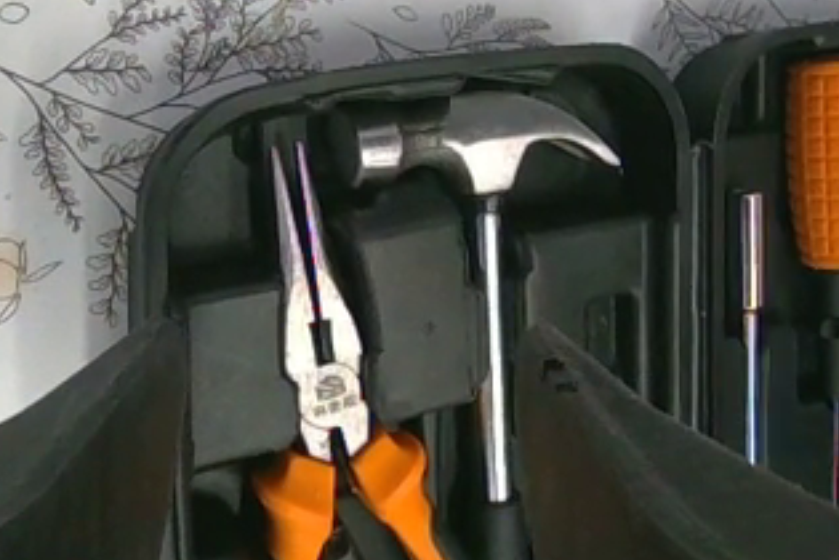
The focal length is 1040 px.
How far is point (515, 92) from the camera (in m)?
0.250
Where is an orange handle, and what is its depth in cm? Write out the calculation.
Pixel: (835, 140)
Opposite edges: (835, 60), (835, 270)
Apparent size = 270 − 60 = 210 px
Real size ≈ 6.1 cm
Distance = focal length × real size ÷ apparent size = 1040 × 6.1 ÷ 210 = 30.2 cm
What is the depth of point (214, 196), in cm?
23.5
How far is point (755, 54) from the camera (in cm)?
27.0
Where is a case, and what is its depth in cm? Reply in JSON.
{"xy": [621, 254], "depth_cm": 26.7}
